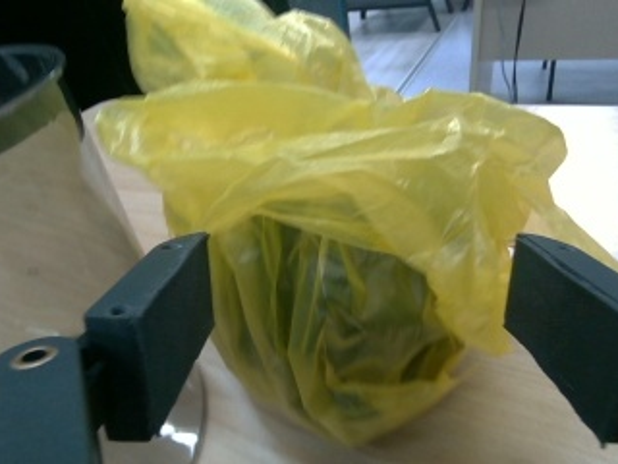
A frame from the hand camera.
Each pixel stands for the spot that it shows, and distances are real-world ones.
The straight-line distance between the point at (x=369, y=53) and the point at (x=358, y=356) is 288.5 cm.
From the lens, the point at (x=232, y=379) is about 21.6 cm away.
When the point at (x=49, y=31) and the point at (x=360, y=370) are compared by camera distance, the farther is the point at (x=49, y=31).
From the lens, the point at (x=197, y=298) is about 9.1 cm away.
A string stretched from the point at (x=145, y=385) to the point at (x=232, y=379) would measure 15.7 cm.
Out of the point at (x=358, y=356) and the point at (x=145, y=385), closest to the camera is the point at (x=145, y=385).
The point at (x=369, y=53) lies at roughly 272.6 cm from the camera.
